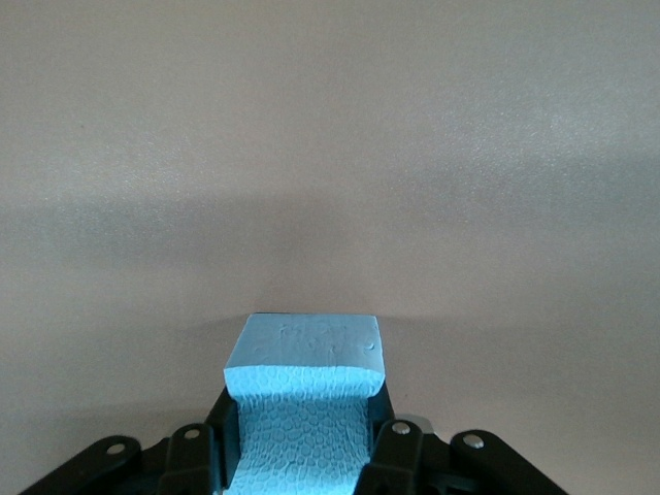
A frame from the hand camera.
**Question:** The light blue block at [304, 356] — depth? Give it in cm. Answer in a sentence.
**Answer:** The camera sees the light blue block at [304, 356] at a depth of 14.6 cm.

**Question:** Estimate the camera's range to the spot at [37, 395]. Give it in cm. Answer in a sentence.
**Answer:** The spot at [37, 395] sits 20.3 cm from the camera.

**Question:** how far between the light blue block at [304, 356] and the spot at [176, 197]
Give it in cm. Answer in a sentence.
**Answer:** Taking depth into account, the light blue block at [304, 356] and the spot at [176, 197] are 9.7 cm apart.

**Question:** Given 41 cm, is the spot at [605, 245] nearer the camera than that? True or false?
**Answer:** true

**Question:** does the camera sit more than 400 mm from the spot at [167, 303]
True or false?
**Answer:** false

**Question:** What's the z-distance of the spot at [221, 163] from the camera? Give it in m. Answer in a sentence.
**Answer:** The z-distance from the camera to the spot at [221, 163] is 0.183 m.

